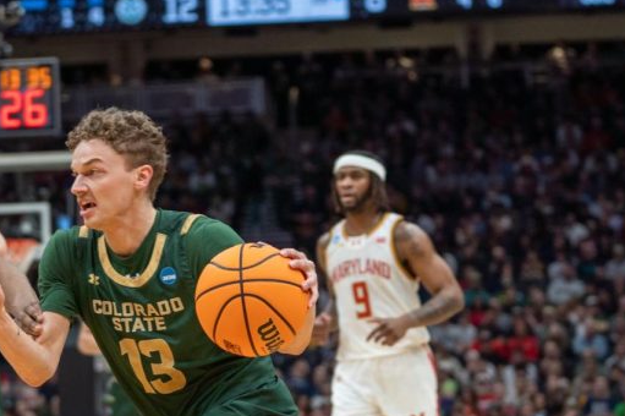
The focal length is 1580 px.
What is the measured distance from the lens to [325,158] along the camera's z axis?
2951cm

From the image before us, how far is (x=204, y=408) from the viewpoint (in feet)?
17.3

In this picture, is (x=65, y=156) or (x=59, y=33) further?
(x=59, y=33)

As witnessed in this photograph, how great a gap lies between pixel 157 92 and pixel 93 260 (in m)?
25.7

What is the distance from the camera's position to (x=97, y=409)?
1649cm

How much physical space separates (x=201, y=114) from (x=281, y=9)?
8.39 ft

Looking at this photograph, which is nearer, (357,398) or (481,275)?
(357,398)

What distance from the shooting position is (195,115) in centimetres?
3082

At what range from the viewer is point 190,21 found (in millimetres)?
29982

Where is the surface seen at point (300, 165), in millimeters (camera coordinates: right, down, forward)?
(-230, -773, 29262)

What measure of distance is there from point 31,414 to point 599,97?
15377 millimetres

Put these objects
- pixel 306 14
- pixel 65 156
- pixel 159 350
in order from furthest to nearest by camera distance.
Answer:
pixel 306 14 → pixel 65 156 → pixel 159 350

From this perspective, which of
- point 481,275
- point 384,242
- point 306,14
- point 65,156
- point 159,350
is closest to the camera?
point 159,350

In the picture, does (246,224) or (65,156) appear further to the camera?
(246,224)

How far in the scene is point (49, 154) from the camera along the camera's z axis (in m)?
16.3

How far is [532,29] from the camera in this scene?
34646 millimetres

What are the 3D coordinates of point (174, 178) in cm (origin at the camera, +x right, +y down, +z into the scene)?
(-257, -56, 2939)

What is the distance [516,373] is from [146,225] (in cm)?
1674

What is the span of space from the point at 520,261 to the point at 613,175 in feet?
12.4

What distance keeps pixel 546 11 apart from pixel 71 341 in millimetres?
16017

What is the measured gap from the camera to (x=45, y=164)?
16.5m

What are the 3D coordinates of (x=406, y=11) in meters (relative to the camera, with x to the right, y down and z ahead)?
(1.76, -3.70, 30.46)

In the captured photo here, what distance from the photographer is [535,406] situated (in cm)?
2045
